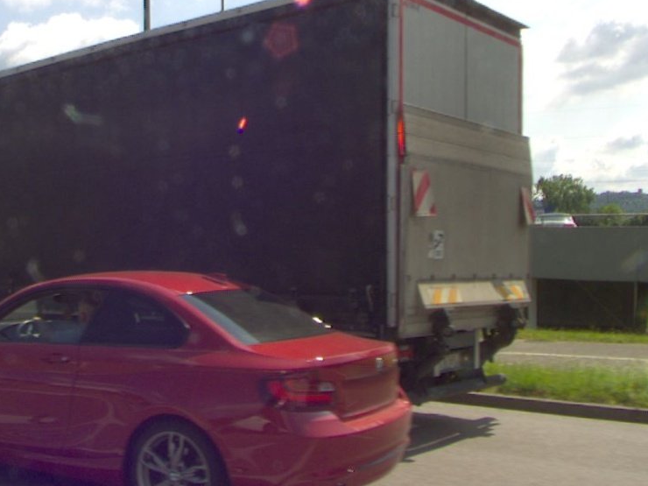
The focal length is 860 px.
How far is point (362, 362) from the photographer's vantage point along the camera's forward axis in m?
4.86

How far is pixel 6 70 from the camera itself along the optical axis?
10.1 meters

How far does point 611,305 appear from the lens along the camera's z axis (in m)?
31.9

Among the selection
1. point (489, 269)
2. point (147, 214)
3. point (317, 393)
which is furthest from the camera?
point (147, 214)

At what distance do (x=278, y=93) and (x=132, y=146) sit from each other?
6.43 ft

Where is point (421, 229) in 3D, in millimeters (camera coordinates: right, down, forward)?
(745, -96, 7086)

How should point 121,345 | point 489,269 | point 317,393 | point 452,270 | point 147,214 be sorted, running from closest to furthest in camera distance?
point 317,393 < point 121,345 < point 452,270 < point 489,269 < point 147,214

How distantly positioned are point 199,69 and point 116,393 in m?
4.17

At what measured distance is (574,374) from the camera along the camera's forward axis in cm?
983

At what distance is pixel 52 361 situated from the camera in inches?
204

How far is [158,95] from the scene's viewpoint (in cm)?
864

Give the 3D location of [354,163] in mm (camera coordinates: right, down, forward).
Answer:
(225, -633, 7299)

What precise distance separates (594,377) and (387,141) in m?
3.99

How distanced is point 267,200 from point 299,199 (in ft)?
1.08

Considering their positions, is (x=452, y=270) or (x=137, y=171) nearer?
(x=452, y=270)

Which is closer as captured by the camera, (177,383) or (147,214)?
(177,383)

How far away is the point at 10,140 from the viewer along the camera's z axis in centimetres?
998

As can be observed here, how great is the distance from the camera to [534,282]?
8.89m

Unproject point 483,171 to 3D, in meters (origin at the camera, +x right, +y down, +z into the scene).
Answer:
(1.36, -0.60, 7.95)

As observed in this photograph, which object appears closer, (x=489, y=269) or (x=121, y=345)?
(x=121, y=345)

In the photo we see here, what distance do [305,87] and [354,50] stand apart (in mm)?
535

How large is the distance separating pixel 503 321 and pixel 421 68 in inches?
101

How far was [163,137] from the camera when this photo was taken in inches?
336
